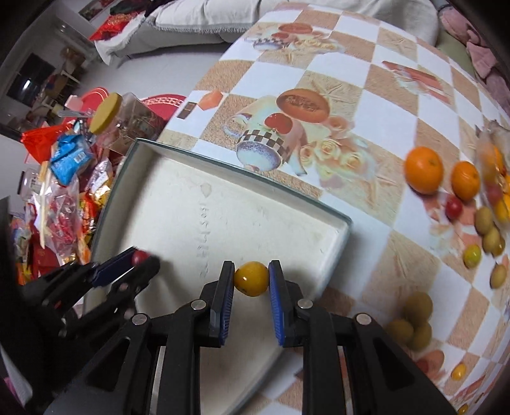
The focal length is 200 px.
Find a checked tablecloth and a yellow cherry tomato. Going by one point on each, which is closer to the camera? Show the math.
Checked tablecloth: at (367, 96), depth: about 14.7 cm
Yellow cherry tomato: at (251, 278), depth: about 11.1 cm
Depths: 11.1 < 14.7
Closer: yellow cherry tomato
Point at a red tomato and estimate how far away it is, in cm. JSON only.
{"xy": [139, 256], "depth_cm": 16.1}
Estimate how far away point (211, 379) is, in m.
0.144
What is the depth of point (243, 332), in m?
0.145
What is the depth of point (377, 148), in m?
0.140
